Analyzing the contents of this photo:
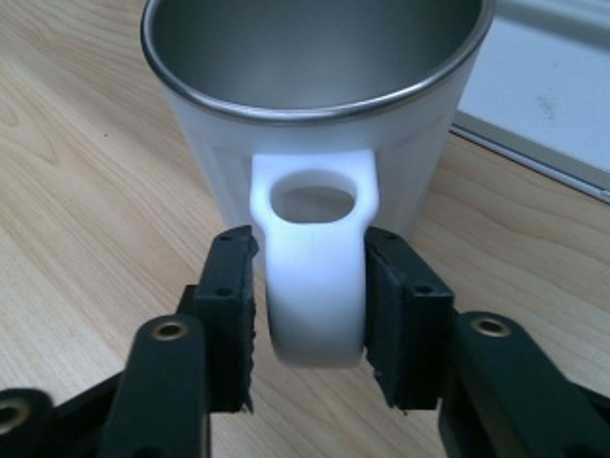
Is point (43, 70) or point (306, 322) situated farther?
point (43, 70)

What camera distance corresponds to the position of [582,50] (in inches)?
8.37

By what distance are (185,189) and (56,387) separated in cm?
10.2

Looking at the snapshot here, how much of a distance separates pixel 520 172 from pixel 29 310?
0.228 meters

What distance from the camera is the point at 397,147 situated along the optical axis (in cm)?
9.5

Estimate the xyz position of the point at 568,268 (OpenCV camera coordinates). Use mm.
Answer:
(103, 15, 173)

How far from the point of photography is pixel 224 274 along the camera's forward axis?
3.01 inches

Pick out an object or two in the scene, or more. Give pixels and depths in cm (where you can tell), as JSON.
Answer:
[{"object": "white handle", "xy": [314, 249], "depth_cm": 8.1}, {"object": "mug", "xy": [314, 104]}]

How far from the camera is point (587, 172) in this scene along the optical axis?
7.18 inches

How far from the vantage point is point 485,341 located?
0.216 ft

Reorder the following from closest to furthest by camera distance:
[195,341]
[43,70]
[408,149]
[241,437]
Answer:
[195,341]
[408,149]
[241,437]
[43,70]

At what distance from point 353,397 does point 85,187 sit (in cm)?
16.4

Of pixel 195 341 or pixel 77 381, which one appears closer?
pixel 195 341

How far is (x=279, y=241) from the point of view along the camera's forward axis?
0.270ft

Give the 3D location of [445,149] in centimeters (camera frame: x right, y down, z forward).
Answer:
(6.6, -3.8, 20.6)

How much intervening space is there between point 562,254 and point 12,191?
262 millimetres

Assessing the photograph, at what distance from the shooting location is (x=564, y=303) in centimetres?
16.6

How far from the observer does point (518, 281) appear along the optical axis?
0.562 ft
